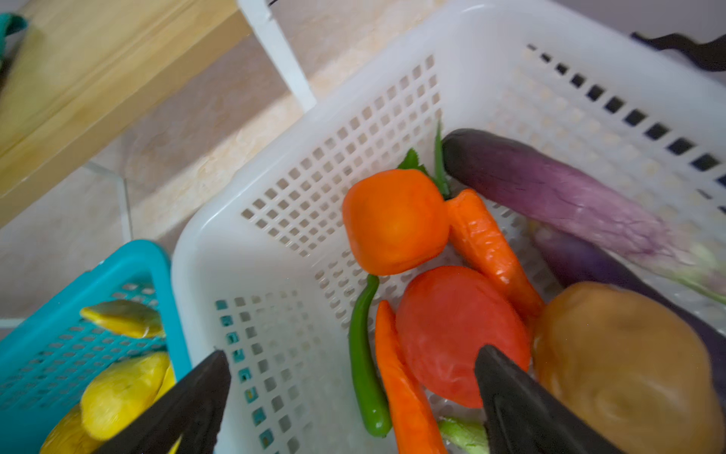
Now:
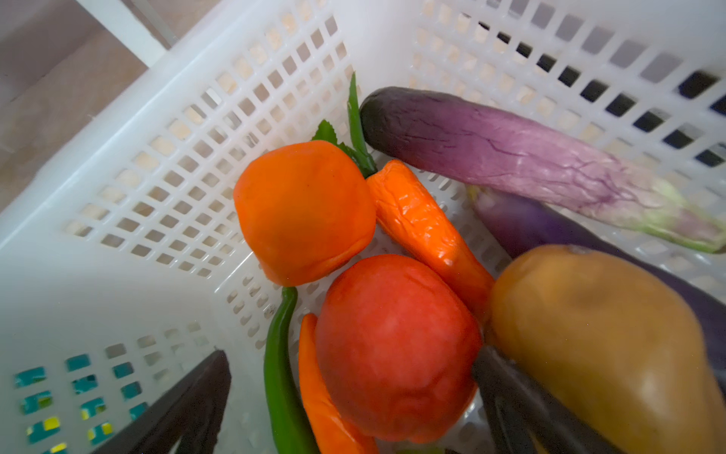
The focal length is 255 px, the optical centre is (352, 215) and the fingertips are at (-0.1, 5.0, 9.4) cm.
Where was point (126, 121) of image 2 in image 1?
[290, 147]
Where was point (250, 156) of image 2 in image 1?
[355, 173]
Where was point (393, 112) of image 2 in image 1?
[473, 153]
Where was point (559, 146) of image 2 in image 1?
[614, 205]
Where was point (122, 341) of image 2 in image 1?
[243, 296]
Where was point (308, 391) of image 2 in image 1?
[382, 356]
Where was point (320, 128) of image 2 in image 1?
[408, 154]
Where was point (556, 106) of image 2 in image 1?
[617, 170]
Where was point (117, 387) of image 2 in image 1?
[246, 326]
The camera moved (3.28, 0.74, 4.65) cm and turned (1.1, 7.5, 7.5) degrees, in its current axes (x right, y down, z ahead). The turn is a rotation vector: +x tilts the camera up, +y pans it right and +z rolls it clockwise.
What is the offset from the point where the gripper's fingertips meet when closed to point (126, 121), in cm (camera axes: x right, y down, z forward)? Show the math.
In image 1: (290, 147)
Lens distortion: small
With the camera's turn undone = (290, 147) rotated by (-1.1, -7.5, -7.5) degrees = (245, 161)
Disparity in x = 245 − 126 = 119 px
Pixels from centre = 245 − 352 = -107 px
Depth = (focal length × move right − pixels from centre × move ahead) ÷ disparity = (255 × 3.28 − (-107) × 4.65) ÷ 119 = (836.4 − (-497.55)) ÷ 119 = 1333.95 ÷ 119 = 11.2 cm
Right of the camera ≈ -10.0 cm
Down from the camera ≈ -3.9 cm
Offset = (right, down, depth) − fingertips = (-10.0, -3.9, 11.2) − (-0.1, 5.0, 9.4) = (-9.9, -8.9, 1.8) cm
Between the fingers? no
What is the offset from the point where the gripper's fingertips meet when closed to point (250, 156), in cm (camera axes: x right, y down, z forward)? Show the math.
In image 1: (355, 173)
Lens distortion: small
With the camera's turn undone = (355, 173) rotated by (-1.1, -7.5, -7.5) degrees = (316, 180)
Disparity in x = 316 − 250 = 66 px
Pixels from centre = 316 − 352 = -36 px
Depth = (focal length × move right − pixels from centre × move ahead) ÷ disparity = (255 × 3.28 − (-36) × 4.65) ÷ 66 = (836.4 − (-167.4)) ÷ 66 = 1003.8 ÷ 66 = 15.2 cm
Right of the camera ≈ -6.1 cm
Down from the camera ≈ -3.3 cm
Offset = (right, down, depth) − fingertips = (-6.1, -3.3, 15.2) − (-0.1, 5.0, 9.4) = (-6.0, -8.3, 5.8) cm
Between the fingers? no
